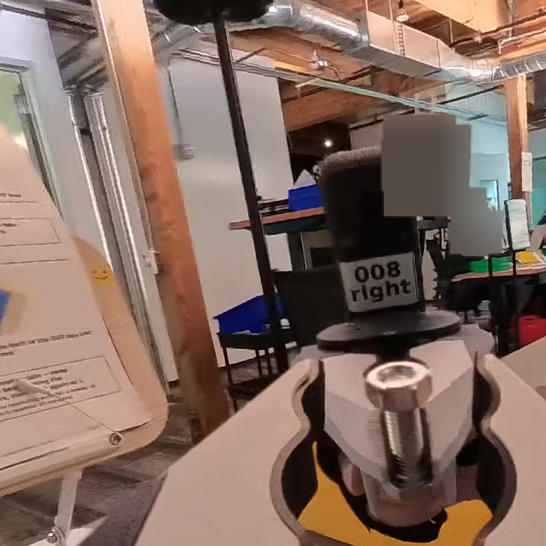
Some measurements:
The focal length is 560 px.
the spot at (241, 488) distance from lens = 9 centimetres.
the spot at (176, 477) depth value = 9 centimetres.
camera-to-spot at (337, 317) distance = 130 centimetres.
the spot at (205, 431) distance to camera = 336 centimetres.
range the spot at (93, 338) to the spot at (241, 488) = 56 centimetres.
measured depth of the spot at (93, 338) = 62 centimetres.
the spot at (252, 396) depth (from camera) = 283 centimetres.
